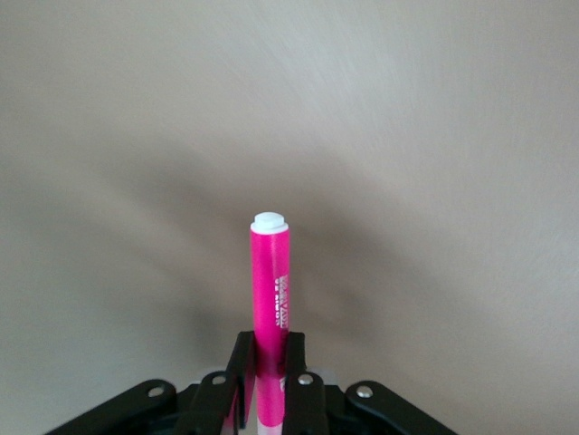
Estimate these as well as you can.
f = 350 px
- Which sits closer to the camera, the slim magenta-pink felt-tip marker or the surface at [204, 14], in this frame?
= slim magenta-pink felt-tip marker
- How far from the surface at [279, 372] is the surface at [42, 47] (centimetres)? Digits only.
= 20.1
- Tell me the distance from the viewpoint to the surface at [434, 406]. Use centimetres. Digits only.
= 22.2
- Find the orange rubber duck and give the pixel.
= orange rubber duck not visible
